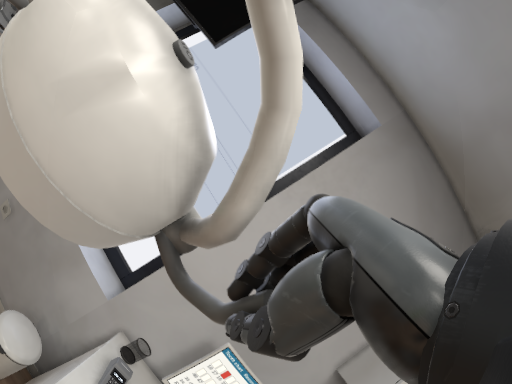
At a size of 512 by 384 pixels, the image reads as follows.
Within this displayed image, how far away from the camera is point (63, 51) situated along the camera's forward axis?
98mm

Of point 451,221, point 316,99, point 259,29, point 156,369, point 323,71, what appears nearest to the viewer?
point 259,29

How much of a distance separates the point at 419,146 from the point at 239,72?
1061mm

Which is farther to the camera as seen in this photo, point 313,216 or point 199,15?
point 199,15

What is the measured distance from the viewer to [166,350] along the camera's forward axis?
927 mm

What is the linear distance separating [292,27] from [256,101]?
4.424 ft

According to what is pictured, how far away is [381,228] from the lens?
8.0 cm

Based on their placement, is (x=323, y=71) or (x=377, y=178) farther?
(x=323, y=71)

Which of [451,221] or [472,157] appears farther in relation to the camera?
[451,221]

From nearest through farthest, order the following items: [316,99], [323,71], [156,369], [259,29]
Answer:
[259,29]
[156,369]
[323,71]
[316,99]

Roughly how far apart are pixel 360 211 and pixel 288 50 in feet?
0.262

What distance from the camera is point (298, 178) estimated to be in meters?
1.304

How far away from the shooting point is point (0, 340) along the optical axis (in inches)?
22.01

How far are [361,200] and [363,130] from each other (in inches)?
17.66

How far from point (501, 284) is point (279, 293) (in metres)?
0.075

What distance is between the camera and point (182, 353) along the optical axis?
36.64 inches

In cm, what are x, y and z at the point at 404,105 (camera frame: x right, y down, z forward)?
(76.7, -44.7, 117.7)

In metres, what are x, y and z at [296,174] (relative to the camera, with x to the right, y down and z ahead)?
(0.201, -0.087, 1.306)

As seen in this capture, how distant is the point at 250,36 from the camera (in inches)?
57.79

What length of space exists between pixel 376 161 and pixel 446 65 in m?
0.548

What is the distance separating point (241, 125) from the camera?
1361mm

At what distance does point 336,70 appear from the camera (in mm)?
1217

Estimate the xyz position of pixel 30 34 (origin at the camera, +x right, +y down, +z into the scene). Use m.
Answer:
(-0.125, -0.087, 0.090)
